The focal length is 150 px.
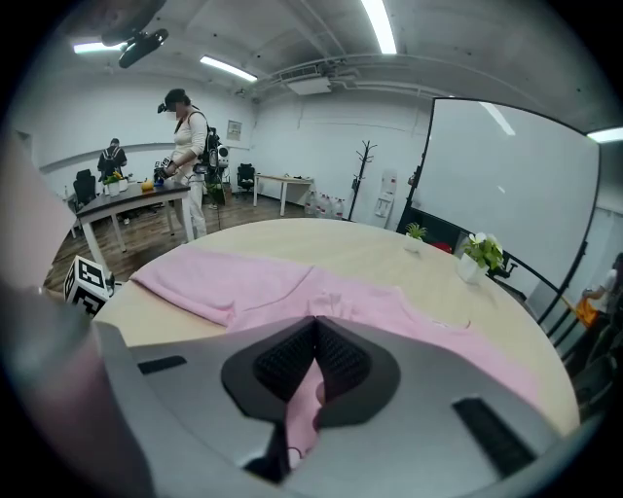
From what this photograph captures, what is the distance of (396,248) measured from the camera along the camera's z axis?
0.440 m

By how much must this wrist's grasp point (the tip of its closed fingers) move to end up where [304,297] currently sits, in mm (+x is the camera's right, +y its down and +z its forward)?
(-9, 19, 92)

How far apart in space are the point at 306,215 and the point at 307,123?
7.742ft

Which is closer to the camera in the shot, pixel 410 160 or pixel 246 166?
pixel 410 160

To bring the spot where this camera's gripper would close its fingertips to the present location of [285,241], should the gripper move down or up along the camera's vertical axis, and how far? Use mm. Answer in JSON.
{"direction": "up", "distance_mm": 62}

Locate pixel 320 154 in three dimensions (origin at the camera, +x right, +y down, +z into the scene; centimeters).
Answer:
(11.2, -210.5, 304.6)

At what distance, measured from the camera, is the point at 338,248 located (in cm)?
36.3

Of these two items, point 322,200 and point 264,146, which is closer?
point 322,200

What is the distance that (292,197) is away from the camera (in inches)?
148.17

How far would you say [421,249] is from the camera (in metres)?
0.475

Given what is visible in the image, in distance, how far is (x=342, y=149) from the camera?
9.111 ft

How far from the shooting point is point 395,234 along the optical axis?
0.574 metres

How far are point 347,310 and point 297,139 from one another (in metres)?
4.172

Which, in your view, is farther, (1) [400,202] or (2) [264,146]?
(2) [264,146]

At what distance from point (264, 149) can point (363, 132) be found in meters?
2.933

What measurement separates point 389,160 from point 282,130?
2951 mm

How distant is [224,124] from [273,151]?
170.6 cm

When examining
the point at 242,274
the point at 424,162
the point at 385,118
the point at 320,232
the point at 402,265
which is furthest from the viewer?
the point at 385,118

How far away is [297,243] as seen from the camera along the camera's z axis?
0.346 meters

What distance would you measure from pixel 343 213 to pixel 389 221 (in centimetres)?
99.1

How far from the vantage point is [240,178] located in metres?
3.857

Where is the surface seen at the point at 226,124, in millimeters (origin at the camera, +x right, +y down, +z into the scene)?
(-2581, -3486, 3114)

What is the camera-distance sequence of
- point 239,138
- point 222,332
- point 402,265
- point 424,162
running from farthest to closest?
point 239,138 > point 424,162 > point 402,265 > point 222,332

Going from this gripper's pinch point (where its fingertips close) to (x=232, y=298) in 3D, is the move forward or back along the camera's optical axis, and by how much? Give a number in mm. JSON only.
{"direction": "forward", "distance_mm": 63}

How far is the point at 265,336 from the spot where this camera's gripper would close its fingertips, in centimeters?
4.1

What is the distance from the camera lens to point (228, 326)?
134 mm

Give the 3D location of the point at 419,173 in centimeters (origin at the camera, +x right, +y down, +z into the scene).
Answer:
(75.4, -52.8, 87.8)
